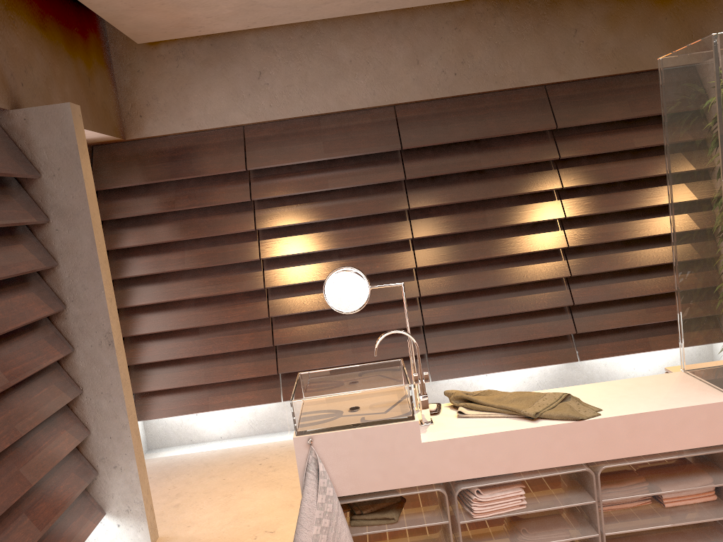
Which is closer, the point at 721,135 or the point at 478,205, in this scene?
the point at 721,135

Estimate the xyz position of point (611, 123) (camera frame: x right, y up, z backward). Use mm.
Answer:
(1603, 945, -4020)

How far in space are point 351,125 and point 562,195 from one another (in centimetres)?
143

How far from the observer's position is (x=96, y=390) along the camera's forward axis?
2756 mm

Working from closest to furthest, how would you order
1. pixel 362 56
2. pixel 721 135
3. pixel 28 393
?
pixel 721 135, pixel 28 393, pixel 362 56

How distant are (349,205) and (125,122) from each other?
4.93 ft

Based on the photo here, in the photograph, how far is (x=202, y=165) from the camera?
3.94m

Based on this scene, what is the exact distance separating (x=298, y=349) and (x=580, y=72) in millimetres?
2533

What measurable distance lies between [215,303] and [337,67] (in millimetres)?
1697

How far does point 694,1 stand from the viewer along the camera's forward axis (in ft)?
12.9

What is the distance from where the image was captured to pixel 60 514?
2.43 metres

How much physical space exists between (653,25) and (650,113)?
55cm

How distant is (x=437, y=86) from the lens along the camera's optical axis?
3.96 m

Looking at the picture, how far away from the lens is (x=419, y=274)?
4088 millimetres

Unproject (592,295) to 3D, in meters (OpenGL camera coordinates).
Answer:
(1.50, -0.16, -4.07)

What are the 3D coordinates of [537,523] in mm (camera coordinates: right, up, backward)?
(642, -920, -2282)

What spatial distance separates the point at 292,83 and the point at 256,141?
428mm

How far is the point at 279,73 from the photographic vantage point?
393 cm

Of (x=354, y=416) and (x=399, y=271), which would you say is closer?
(x=354, y=416)

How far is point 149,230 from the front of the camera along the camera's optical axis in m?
3.99

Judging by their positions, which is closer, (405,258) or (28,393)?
(28,393)

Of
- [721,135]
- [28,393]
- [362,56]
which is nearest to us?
[721,135]

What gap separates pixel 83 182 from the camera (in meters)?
2.65
